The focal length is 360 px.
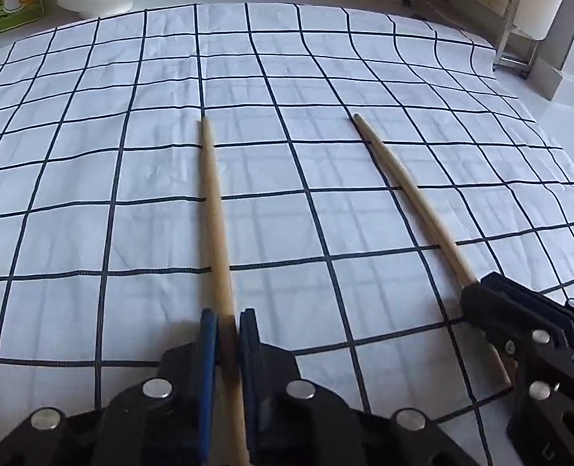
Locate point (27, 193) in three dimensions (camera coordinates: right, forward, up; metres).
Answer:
(-0.135, 0.151, 0.021)

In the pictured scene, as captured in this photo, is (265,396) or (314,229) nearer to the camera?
(265,396)

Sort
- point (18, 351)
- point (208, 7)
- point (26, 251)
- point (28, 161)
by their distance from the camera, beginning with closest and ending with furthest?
point (18, 351) < point (26, 251) < point (28, 161) < point (208, 7)

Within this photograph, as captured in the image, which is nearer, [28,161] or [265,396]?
[265,396]

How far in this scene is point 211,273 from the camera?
0.141 m

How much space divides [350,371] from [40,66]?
32.4cm

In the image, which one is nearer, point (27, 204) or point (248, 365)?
point (248, 365)

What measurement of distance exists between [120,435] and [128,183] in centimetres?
13.4

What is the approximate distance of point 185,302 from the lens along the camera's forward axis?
13.1 centimetres

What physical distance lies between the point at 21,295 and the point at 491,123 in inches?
13.15

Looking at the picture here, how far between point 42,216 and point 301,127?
0.155m

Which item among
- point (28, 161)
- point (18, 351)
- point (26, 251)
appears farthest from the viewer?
point (28, 161)

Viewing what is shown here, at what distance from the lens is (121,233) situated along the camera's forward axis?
0.145m

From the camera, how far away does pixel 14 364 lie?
10.1 centimetres

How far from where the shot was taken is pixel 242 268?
146 millimetres

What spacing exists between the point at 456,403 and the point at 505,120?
252mm

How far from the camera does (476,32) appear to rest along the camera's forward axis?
0.372 meters

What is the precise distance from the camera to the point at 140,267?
0.449ft

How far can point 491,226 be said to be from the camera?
183 mm

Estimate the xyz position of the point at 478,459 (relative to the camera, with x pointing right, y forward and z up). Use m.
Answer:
(0.080, 0.105, -0.087)

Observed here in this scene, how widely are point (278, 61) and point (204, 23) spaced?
0.085 meters

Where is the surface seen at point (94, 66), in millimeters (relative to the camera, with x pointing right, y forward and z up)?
(-150, 235, 136)

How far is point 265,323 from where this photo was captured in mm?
133
